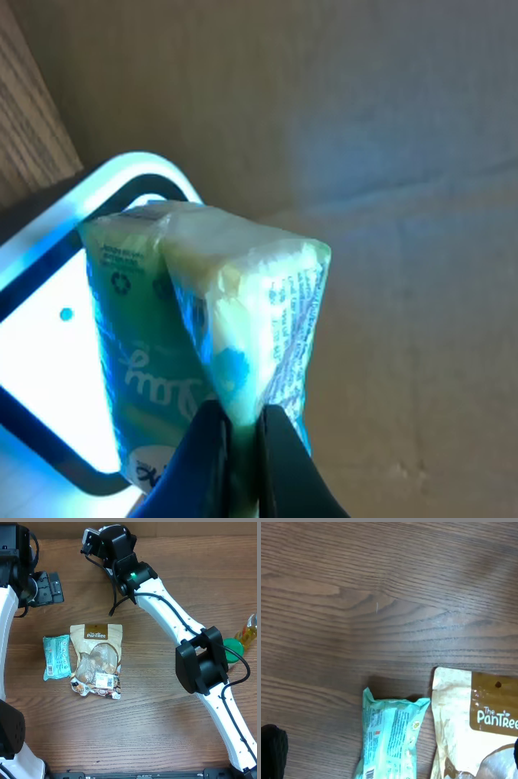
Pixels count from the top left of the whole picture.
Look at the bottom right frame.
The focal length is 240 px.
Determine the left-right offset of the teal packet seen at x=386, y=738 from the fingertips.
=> left by 14 millimetres
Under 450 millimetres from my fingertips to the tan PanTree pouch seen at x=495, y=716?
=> yes
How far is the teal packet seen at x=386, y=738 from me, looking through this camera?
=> 274 millimetres
